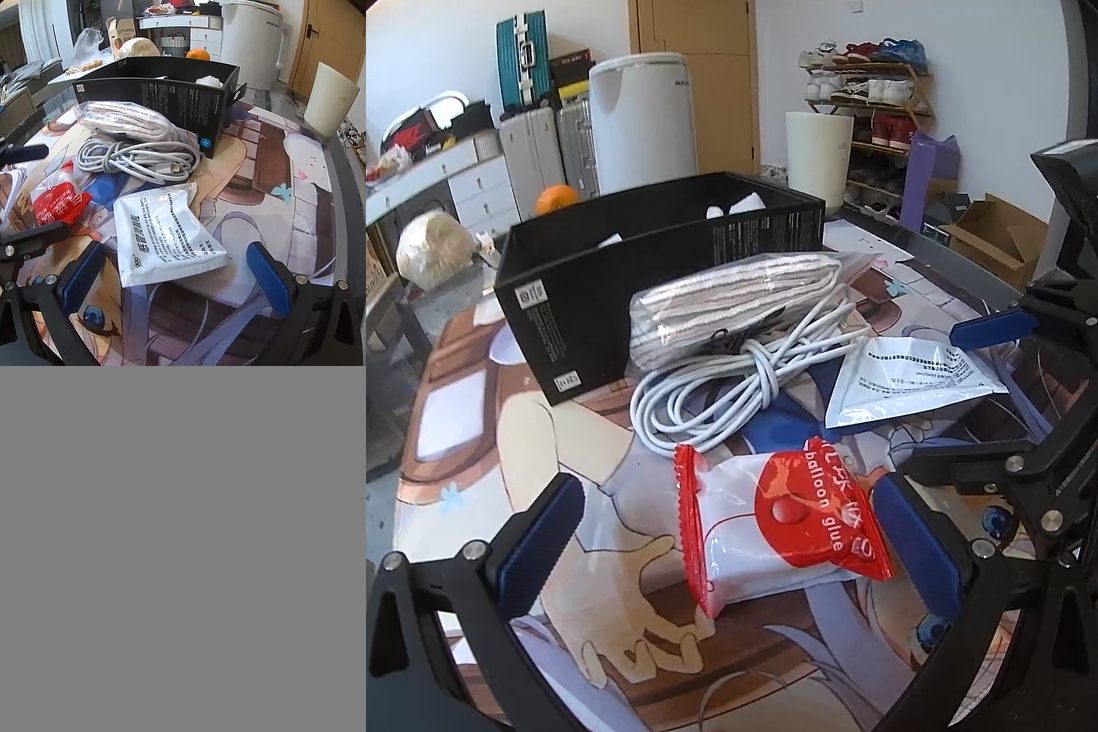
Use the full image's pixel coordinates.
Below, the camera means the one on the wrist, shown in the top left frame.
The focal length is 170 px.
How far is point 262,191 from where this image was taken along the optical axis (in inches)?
5.87

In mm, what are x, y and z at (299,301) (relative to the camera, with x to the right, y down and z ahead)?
(50, 47, 47)

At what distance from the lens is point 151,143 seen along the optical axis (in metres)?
0.122

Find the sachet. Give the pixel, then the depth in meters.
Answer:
(165, 225), 0.113 meters

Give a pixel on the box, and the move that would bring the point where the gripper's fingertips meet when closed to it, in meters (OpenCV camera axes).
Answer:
(168, 99), offset (-0.008, -0.118, 0.011)

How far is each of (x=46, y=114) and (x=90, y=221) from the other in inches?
12.68

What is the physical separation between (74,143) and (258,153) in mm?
227

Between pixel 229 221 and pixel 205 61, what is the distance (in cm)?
20.5

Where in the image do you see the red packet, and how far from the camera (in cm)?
[61, 203], 10.8 cm

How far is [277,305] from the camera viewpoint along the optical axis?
58mm

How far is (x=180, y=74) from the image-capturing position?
216 millimetres

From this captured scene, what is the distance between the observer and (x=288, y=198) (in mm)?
146

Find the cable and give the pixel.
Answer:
[134,161]

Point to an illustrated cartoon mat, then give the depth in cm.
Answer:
[266,175], 16.3 cm

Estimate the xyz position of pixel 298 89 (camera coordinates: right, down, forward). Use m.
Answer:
(1.543, -1.268, 1.675)

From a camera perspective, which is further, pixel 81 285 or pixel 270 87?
pixel 270 87

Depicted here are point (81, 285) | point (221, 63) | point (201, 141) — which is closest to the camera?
point (81, 285)

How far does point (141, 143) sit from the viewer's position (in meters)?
0.131

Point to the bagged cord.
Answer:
[125,121]

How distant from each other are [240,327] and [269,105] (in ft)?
1.146

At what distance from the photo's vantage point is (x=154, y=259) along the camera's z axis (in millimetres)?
85

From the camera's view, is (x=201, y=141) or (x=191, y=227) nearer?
(x=191, y=227)

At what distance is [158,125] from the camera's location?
4.41 inches
